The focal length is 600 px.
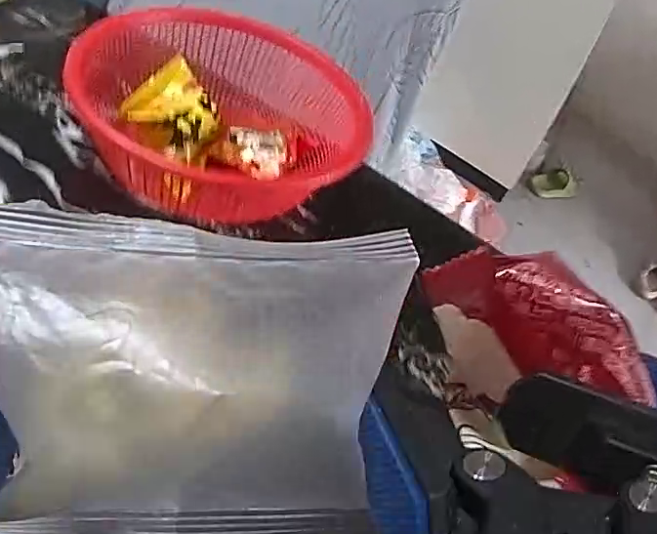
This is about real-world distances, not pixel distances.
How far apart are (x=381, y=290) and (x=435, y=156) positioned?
1615mm

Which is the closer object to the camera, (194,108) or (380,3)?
(194,108)

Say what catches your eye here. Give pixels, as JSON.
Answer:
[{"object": "frosted clear snack packet", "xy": [181, 362]}, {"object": "red mesh basket", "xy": [307, 89]}]

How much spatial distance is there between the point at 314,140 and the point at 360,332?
0.879 feet

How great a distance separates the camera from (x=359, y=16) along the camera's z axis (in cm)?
59.2

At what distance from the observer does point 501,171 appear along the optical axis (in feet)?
5.699

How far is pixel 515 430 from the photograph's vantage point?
12.3cm

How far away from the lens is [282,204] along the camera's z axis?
1.013 feet

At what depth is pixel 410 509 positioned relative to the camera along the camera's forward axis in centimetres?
8.3

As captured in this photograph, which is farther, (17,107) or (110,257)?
(17,107)

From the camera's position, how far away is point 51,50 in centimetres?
38.1

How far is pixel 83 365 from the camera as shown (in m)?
0.096

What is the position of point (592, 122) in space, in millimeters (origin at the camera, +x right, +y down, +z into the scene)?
(1234, -600, 2505)

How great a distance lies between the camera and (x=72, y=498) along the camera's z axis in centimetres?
10.1

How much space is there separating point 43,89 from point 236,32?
0.136 m

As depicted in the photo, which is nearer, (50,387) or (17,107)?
(50,387)

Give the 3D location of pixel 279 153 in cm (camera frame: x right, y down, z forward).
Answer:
(-2.8, -6.6, 34.8)

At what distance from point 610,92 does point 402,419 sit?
8.957 feet
